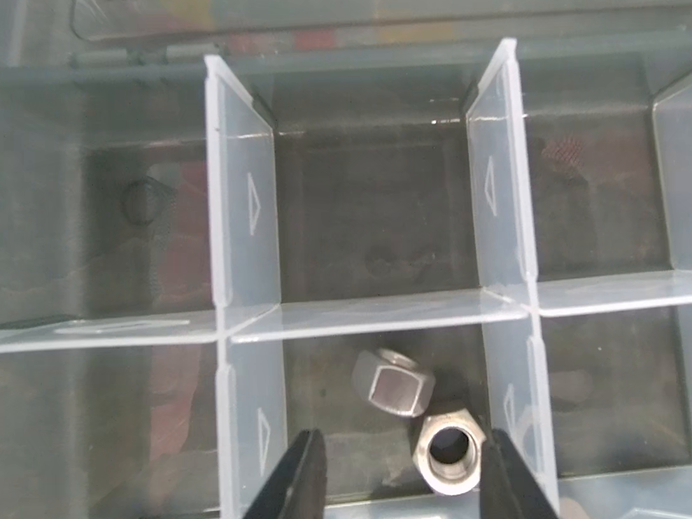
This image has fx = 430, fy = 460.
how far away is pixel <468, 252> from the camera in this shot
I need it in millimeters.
Roughly 152 mm
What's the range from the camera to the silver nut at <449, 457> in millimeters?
Roughly 147 mm
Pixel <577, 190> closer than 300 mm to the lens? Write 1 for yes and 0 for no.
1
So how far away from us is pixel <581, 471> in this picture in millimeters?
Roughly 149 mm
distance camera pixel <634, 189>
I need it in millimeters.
Roughly 146 mm
